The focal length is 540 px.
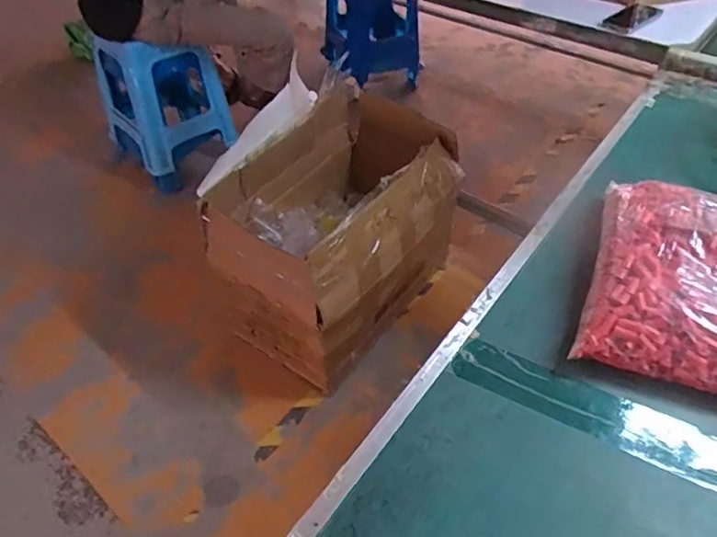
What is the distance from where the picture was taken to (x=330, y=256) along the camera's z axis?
1.17 metres

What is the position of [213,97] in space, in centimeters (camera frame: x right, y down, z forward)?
(-55.6, -65.4, 207.9)

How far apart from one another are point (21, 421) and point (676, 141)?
159.8cm

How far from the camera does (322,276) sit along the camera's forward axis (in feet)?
3.80

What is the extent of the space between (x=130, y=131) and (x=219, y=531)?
1492 mm

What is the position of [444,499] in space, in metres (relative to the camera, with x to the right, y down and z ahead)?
(0.080, 0.215, 0.503)

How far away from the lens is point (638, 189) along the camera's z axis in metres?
0.72

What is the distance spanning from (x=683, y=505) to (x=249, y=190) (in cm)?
118.5

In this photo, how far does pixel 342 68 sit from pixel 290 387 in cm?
89.2

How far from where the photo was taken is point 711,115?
0.94m

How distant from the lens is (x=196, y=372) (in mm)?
1476

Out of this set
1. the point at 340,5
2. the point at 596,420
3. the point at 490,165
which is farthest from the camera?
the point at 340,5

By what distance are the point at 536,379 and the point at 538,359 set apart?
29mm

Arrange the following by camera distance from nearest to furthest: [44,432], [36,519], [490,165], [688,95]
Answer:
[688,95], [36,519], [44,432], [490,165]

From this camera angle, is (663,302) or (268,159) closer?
(663,302)

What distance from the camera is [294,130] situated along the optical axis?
149.9 cm

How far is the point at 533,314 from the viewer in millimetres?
663

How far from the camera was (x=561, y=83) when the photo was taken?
249.1 cm

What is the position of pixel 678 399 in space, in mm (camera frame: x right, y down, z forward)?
(342, 140, 578)

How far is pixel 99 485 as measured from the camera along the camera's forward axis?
4.244ft

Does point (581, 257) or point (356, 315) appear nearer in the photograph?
point (581, 257)

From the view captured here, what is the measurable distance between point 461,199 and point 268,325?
0.87 m

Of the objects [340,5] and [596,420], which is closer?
[596,420]
